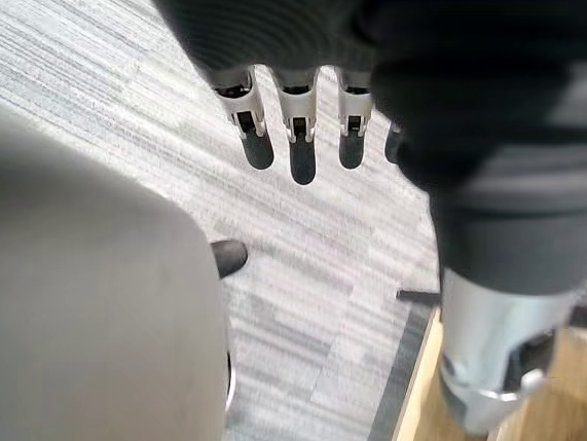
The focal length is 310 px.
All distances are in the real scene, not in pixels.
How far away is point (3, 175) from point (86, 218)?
0.120 ft

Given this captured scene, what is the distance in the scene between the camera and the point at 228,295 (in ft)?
1.802

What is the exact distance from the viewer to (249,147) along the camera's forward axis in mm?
165

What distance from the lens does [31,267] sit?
11.7 centimetres

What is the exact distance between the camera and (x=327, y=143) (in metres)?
0.650

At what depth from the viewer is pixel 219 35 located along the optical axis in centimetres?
7.4

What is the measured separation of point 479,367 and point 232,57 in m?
0.098

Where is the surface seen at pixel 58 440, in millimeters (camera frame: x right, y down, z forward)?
(-75, 70, 103)

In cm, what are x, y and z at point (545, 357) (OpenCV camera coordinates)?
(5.8, 3.1, 6.7)

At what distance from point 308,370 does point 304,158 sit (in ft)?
1.655

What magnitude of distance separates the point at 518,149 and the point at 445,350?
0.189 feet

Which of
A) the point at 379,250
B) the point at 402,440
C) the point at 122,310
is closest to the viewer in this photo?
the point at 122,310

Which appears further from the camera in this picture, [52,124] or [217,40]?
[52,124]

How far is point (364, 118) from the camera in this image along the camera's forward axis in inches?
5.79

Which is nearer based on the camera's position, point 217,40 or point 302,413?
point 217,40

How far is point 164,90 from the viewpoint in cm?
57.4

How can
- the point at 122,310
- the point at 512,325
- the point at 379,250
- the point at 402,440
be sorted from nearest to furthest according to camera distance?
the point at 512,325
the point at 122,310
the point at 402,440
the point at 379,250

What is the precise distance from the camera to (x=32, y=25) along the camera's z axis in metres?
0.539

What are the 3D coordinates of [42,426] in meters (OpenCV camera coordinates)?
(-0.077, 0.064, 0.100)

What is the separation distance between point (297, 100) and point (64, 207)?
0.383ft

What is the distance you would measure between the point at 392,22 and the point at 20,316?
0.134 metres

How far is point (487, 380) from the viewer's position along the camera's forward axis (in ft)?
0.241

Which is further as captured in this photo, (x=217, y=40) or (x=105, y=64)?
(x=105, y=64)
